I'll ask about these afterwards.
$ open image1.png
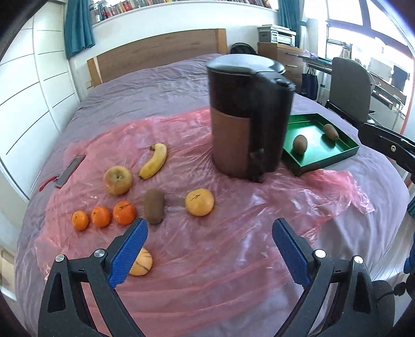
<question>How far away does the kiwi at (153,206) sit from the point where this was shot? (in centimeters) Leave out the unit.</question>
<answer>27.6</answer>
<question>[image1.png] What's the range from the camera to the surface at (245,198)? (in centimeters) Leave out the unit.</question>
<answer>28.1</answer>
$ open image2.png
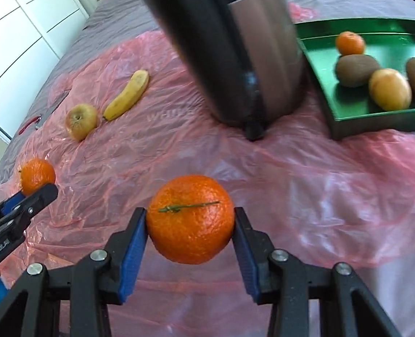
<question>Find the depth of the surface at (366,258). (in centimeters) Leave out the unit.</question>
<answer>12.0</answer>
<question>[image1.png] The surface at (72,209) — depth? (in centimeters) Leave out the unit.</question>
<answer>28.6</answer>
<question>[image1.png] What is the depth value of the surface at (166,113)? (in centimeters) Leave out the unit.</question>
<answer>57.5</answer>
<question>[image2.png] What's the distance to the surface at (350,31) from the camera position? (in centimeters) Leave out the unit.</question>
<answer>26.5</answer>
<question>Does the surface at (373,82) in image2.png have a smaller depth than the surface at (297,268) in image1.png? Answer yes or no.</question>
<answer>no</answer>
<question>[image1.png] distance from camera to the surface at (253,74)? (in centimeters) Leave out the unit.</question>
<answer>16.6</answer>
